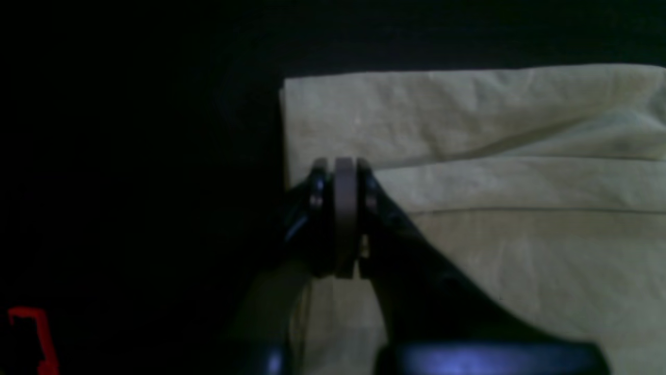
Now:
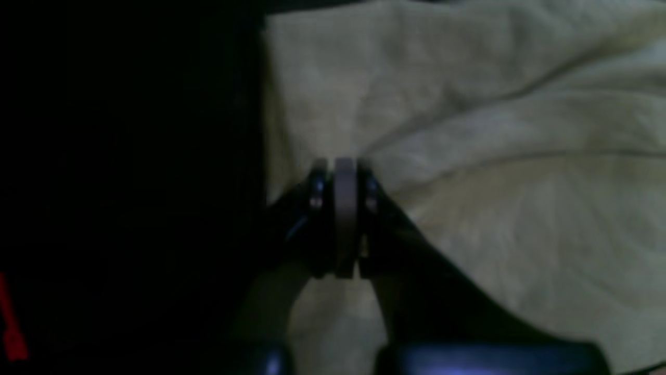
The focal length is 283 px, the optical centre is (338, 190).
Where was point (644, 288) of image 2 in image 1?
[620, 329]
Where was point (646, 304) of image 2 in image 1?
[623, 344]
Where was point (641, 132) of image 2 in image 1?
[609, 194]
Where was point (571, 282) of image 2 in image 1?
[554, 322]
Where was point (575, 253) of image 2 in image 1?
[557, 297]
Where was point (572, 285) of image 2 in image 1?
[556, 325]
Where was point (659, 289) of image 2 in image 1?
[634, 331]
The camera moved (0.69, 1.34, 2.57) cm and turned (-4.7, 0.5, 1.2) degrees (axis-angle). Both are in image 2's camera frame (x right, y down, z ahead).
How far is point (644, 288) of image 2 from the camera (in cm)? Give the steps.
Same point in image 1: (620, 329)
Lens distortion: too large to triangulate
Depth by eye: about 13.7 cm
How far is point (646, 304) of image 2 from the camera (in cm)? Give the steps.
Same point in image 1: (623, 344)
Lens distortion: too large to triangulate
Depth by eye: about 13.7 cm
